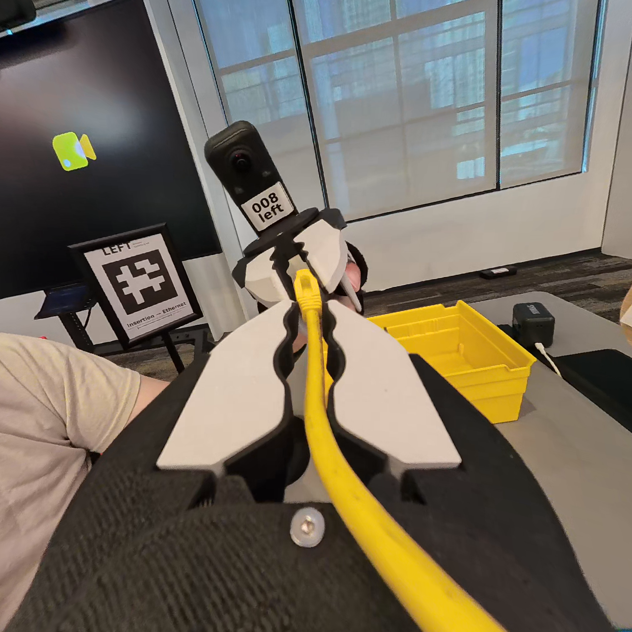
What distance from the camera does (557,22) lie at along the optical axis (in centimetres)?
232.5

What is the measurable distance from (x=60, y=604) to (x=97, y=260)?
94.6 cm

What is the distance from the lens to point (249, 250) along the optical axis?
9.62 inches

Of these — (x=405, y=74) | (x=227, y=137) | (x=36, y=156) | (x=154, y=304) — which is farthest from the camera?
(x=405, y=74)

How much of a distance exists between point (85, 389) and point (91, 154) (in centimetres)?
141.6

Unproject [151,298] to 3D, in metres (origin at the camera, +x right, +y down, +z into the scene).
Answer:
(-0.495, -0.053, 0.893)

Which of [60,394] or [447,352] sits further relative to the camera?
[447,352]

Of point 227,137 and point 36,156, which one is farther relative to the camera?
point 36,156

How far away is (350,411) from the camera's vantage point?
2.97 inches

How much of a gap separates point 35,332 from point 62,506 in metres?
3.34

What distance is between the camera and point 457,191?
2767 millimetres

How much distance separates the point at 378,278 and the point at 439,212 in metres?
0.80

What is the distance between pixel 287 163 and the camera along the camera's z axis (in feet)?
8.88

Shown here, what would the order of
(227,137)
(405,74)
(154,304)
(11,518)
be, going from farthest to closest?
(405,74), (154,304), (11,518), (227,137)

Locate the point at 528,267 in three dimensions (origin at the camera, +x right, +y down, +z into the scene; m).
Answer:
(2.076, -0.474, 2.943)

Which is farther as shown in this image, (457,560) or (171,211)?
(171,211)

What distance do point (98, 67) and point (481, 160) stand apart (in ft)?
9.17

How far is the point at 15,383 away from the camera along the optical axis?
32.6cm

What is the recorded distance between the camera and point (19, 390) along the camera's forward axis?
32.5 centimetres

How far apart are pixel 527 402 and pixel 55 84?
1888mm

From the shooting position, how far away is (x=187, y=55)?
93.24 inches

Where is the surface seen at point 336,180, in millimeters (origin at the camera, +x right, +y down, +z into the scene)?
(193, -1239, 2750)

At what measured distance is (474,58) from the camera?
7.926 feet
